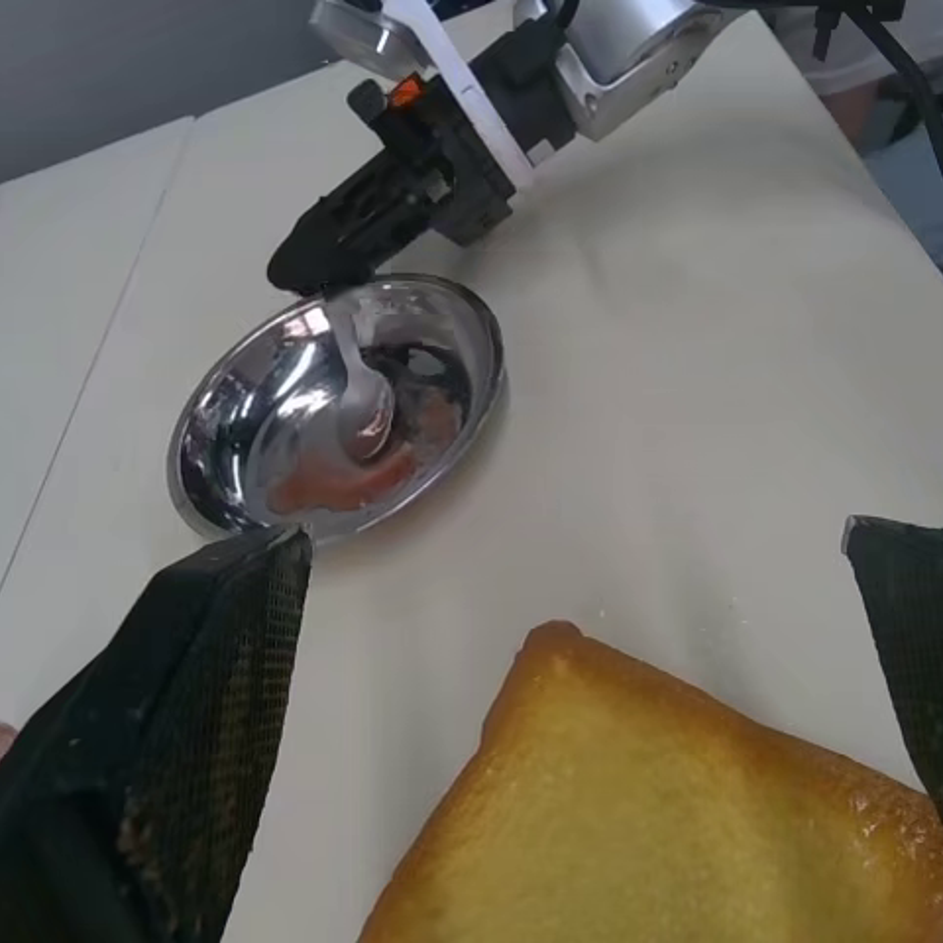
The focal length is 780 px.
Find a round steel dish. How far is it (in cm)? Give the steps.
Position in the image: (256, 456)
Endpoints: (183, 515), (487, 312)
Span in pixels = sqrt((487 - 183)^2 + (515 - 312)^2) = 366 px
Physical span ≈ 13.8 cm
Distance from the camera = focal length * physical span / span in pixels = 780 * 13.8 / 366 = 29.4 cm
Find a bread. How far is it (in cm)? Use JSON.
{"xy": [623, 810], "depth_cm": 17.7}
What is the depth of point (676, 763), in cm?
17.9
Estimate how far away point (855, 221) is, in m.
0.309
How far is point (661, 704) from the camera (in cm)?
18.9
